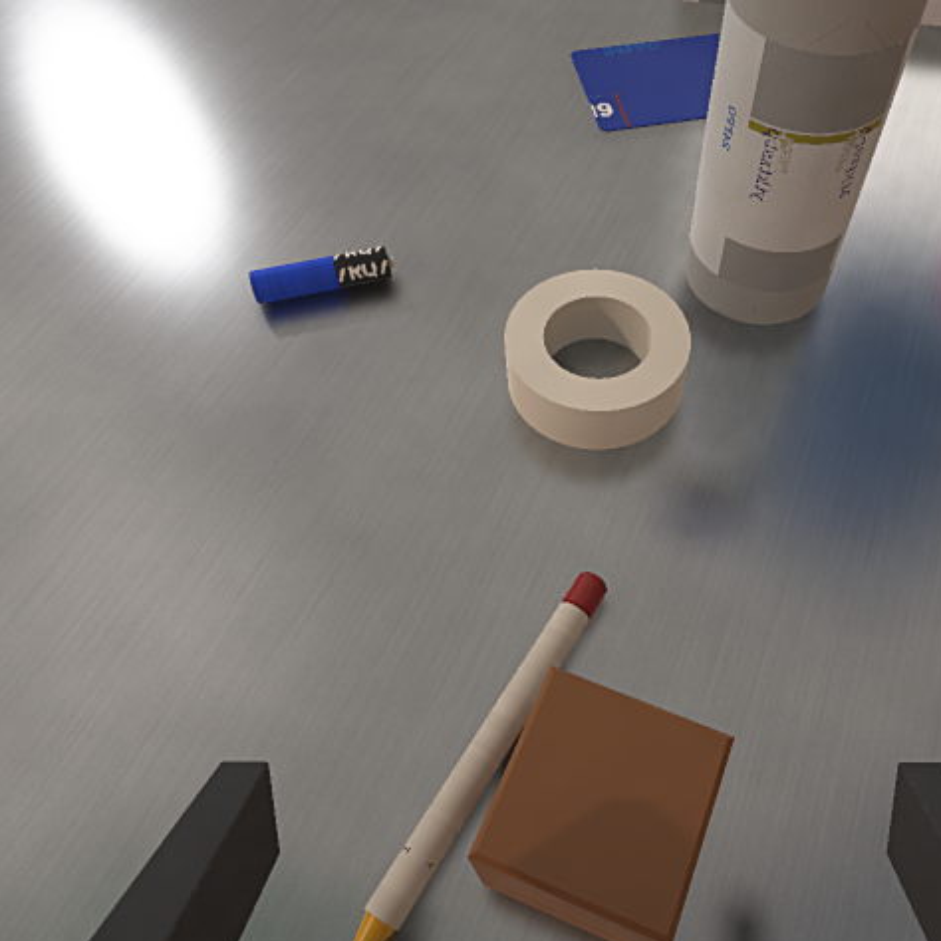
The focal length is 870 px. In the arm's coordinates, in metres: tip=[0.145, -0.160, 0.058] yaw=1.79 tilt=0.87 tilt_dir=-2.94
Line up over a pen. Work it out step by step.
Pen: at (475, 769)
Spot straight below the gripper: (580, 848)
Offset right in the image ~ -0.024 m
Offset up in the image ~ 0.022 m
Image right, in the arm's axes = (cos(yaw), sin(yaw)) = (cos(1.79), sin(1.79)) = (-0.217, 0.976)
Image up, in the arm's axes = (-sin(yaw), cos(yaw)) = (-0.976, -0.217)
Move = offset right * image right + offset up * image up = -0.024 * (-0.217, 0.976) + 0.022 * (-0.976, -0.217) = (-0.016, -0.028) m
New position = tip + move = (0.145, -0.160) + (-0.016, -0.028) = (0.129, -0.188) m
Length of the move = sqrt((-0.016)**2 + (-0.028)**2) = 0.032 m
Lined up to begin with (within 0.02 m)? 0.032 >= 0.02, so no
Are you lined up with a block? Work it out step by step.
Block: at (602, 812)
Spot straight below the gripper: (580, 848)
Offset right in the image ~ 0.003 m
Offset up in the image ~ 0.006 m
Image right, in the arm's axes = (cos(yaw), sin(yaw)) = (cos(1.79), sin(1.79)) = (-0.217, 0.976)
Image up, in the arm's axes = (-sin(yaw), cos(yaw)) = (-0.976, -0.217)
Move = offset right * image right + offset up * image up = 0.003 * (-0.217, 0.976) + 0.006 * (-0.976, -0.217) = (-0.007, 0.002) m
New position = tip + move = (0.145, -0.160) + (-0.007, 0.002) = (0.138, -0.158) m
Length of the move = sqrt((-0.007)**2 + 0.002**2) = 0.007 m
Lined up (within 0.02 m)? 0.007 < 0.02, so yes
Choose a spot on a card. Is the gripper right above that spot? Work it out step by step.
Card: at (648, 82)
Spot straight below the gripper: (580, 848)
Offset right in the image ~ 0.028 m
Offset up in the image ~ 0.296 m
Image right, in the arm's axes = (cos(yaw), sin(yaw)) = (cos(1.79), sin(1.79)) = (-0.217, 0.976)
Image up, in the arm's axes = (-sin(yaw), cos(yaw)) = (-0.976, -0.217)
Move = offset right * image right + offset up * image up = 0.028 * (-0.217, 0.976) + 0.296 * (-0.976, -0.217) = (-0.295, -0.037) m
New position = tip + move = (0.145, -0.160) + (-0.295, -0.037) = (-0.150, -0.197) m
Length of the move = sqrt((-0.295)**2 + (-0.037)**2) = 0.297 m
Lined up (within 0.02 m)? 0.297 >= 0.02, so no
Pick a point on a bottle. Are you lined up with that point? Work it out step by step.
Bottle: at (791, 147)
Spot straight below the gripper: (580, 848)
Offset right in the image ~ 0.054 m
Offset up in the image ~ 0.166 m
Image right, in the arm's axes = (cos(yaw), sin(yaw)) = (cos(1.79), sin(1.79)) = (-0.217, 0.976)
Image up, in the arm's axes = (-sin(yaw), cos(yaw)) = (-0.976, -0.217)
Move = offset right * image right + offset up * image up = 0.054 * (-0.217, 0.976) + 0.166 * (-0.976, -0.217) = (-0.174, 0.017) m
New position = tip + move = (0.145, -0.160) + (-0.174, 0.017) = (-0.029, -0.143) m
Length of the move = sqrt((-0.174)**2 + 0.017**2) = 0.175 m
Lined up (within 0.02 m)? 0.175 >= 0.02, so no
